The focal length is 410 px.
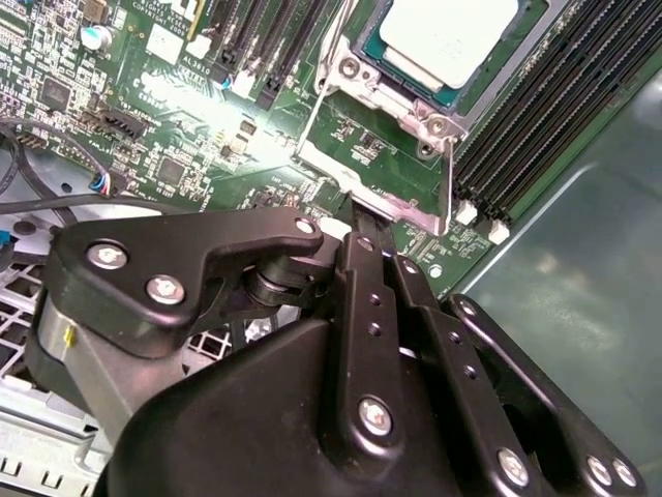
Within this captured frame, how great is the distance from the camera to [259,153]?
0.196 meters

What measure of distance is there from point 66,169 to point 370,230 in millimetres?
170

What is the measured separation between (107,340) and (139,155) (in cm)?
15.2

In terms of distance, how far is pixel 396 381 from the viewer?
72 mm

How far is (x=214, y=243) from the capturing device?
3.49 inches

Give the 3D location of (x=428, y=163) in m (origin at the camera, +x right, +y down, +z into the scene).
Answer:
(0.048, -0.040, 0.197)

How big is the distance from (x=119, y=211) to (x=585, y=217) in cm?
23.4

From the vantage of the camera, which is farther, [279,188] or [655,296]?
[655,296]

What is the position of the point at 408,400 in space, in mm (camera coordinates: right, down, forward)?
(15, 30, 79)

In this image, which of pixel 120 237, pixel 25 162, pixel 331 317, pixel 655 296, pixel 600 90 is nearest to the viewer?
pixel 120 237

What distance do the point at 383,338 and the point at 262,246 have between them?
36 mm

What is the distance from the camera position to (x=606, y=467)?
7.9 centimetres

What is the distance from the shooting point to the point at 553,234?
18.7cm

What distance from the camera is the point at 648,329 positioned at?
0.260 metres

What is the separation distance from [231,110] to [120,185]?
0.071m

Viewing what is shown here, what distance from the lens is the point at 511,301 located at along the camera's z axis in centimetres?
19.3

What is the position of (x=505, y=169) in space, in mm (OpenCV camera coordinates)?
(84, -37, 195)

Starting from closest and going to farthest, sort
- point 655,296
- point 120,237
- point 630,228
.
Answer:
point 120,237, point 630,228, point 655,296

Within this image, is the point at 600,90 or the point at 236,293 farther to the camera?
the point at 600,90

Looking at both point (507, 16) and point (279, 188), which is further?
point (279, 188)

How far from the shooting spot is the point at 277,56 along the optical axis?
0.561 feet

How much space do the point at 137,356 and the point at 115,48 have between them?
158 millimetres

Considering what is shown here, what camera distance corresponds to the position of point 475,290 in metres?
0.221
